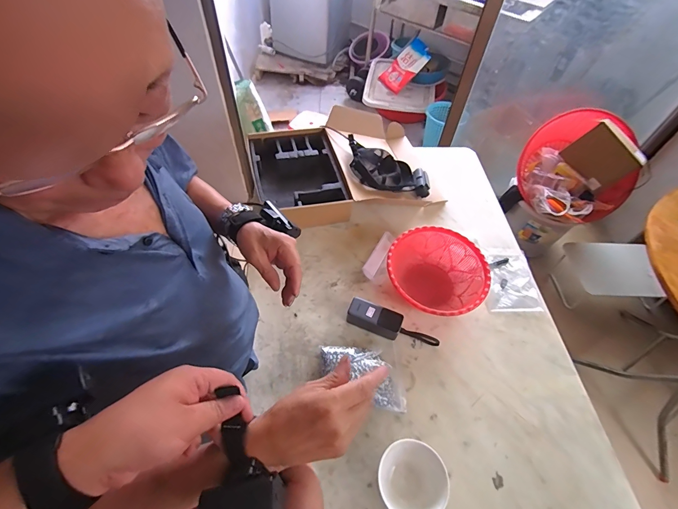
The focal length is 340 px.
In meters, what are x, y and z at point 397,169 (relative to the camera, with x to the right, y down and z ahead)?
(0.187, -0.273, 1.087)

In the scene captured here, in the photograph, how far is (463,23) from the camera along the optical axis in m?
2.077

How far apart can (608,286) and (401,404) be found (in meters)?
1.421

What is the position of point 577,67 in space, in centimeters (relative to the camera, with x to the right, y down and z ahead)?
(134.7, -105.9, 191.2)

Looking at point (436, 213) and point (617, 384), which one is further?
point (617, 384)

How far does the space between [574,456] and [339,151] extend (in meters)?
0.976

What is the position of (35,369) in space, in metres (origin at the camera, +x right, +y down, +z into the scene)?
(-0.252, 0.096, 0.281)

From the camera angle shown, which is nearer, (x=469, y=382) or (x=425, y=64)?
(x=469, y=382)

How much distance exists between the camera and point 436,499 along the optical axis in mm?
611

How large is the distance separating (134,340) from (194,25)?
129.0cm

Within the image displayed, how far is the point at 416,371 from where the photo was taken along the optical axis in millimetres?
798

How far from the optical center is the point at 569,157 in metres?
1.559

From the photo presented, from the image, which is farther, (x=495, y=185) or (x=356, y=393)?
(x=495, y=185)

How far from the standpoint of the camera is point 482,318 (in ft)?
2.875

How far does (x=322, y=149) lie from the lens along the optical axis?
3.644ft

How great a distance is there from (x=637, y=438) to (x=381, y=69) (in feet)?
8.583

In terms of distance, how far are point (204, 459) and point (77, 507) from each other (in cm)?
11.5

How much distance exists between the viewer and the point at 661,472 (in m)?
1.328

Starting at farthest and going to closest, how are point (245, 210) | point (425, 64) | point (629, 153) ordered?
point (425, 64) > point (629, 153) > point (245, 210)

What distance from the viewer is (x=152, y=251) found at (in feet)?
1.218

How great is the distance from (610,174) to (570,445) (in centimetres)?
127.2

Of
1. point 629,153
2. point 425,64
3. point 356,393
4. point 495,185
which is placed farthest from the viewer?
point 425,64

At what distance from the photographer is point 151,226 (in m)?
0.383
